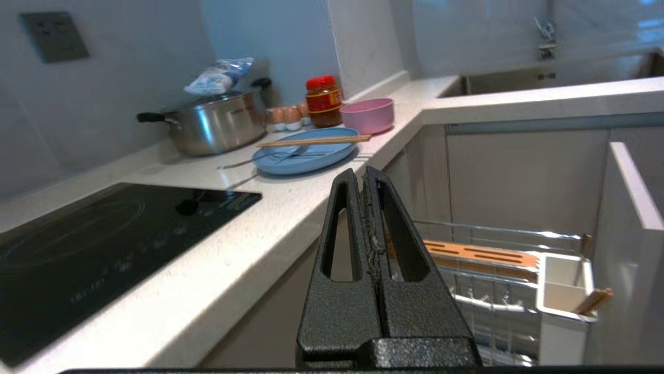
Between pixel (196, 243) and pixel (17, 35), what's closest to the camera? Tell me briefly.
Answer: The nearer to the camera, of pixel (196, 243) and pixel (17, 35), is pixel (196, 243).
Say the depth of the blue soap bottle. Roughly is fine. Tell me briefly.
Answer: I can't see the blue soap bottle here.
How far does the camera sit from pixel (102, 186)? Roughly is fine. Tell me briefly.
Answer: Pixel (102, 186) is at a depth of 720 millimetres.
